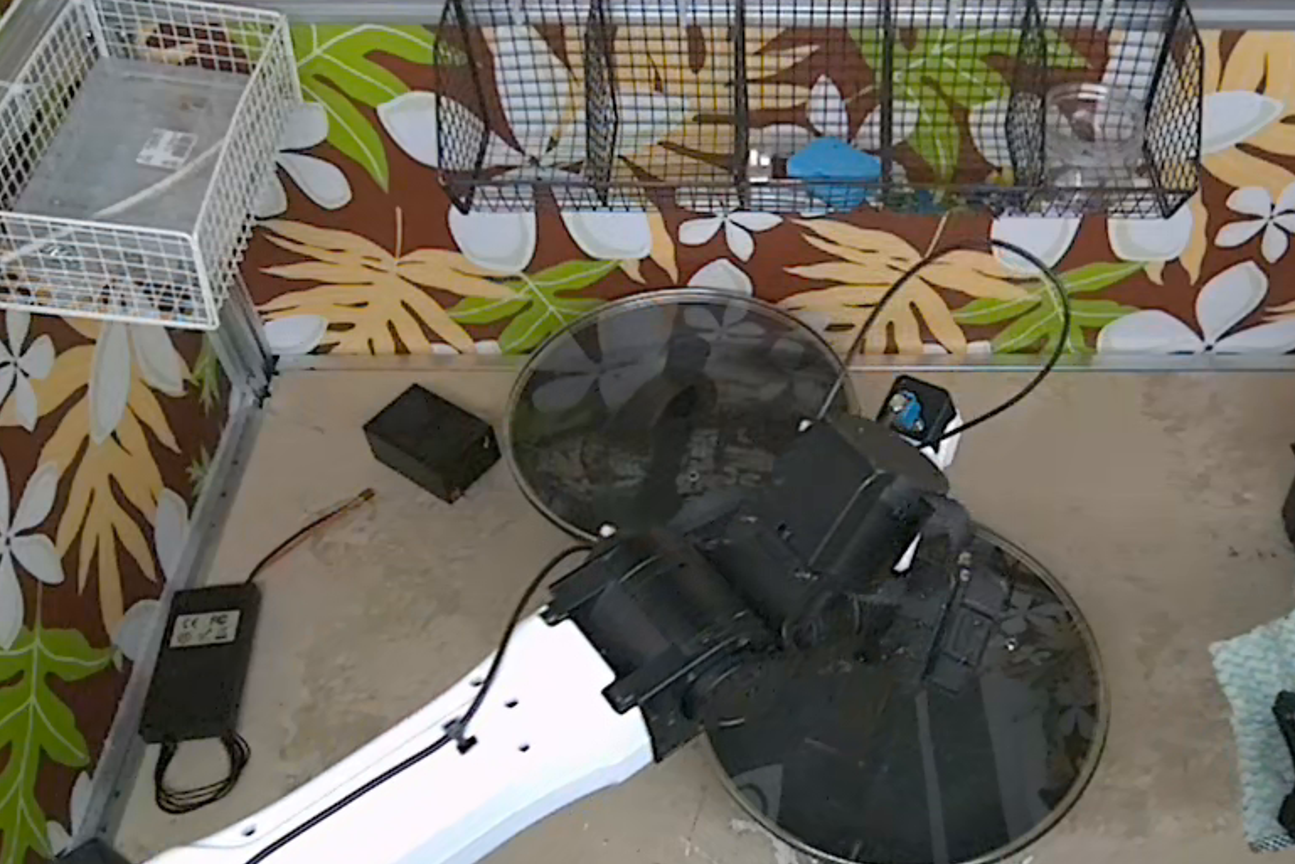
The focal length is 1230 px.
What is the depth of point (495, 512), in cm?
111.6
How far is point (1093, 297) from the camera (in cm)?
121.0
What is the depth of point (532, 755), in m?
0.452
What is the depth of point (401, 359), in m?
1.276
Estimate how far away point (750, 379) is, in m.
1.209
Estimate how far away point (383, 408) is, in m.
1.138
